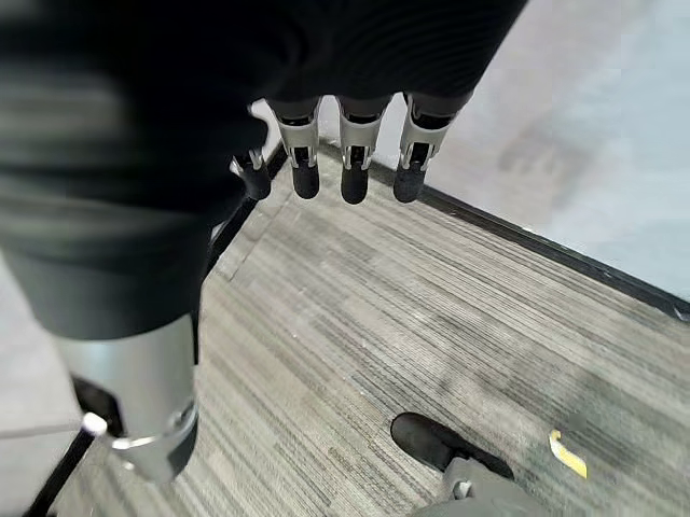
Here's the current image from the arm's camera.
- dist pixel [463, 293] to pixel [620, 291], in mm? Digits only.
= 230
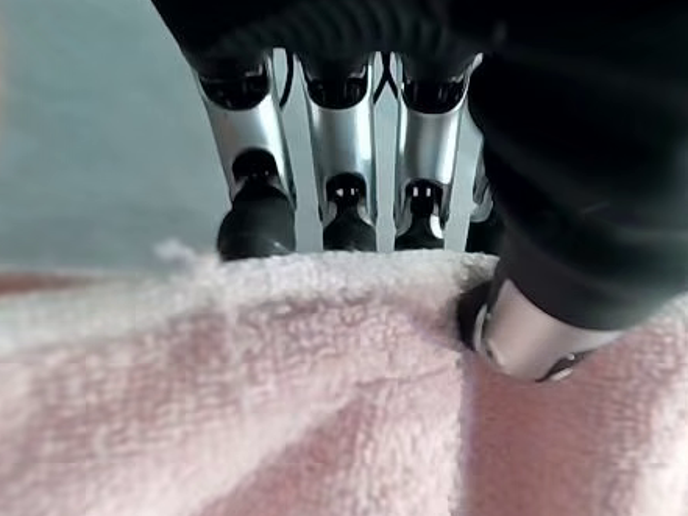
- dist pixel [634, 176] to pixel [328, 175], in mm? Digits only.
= 113
